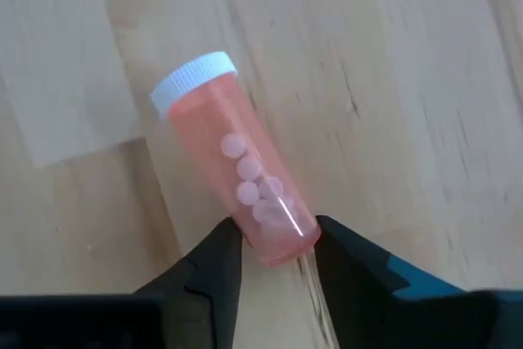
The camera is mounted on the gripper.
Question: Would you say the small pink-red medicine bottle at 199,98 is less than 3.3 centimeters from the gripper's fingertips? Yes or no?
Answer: no

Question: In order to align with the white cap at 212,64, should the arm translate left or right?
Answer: left

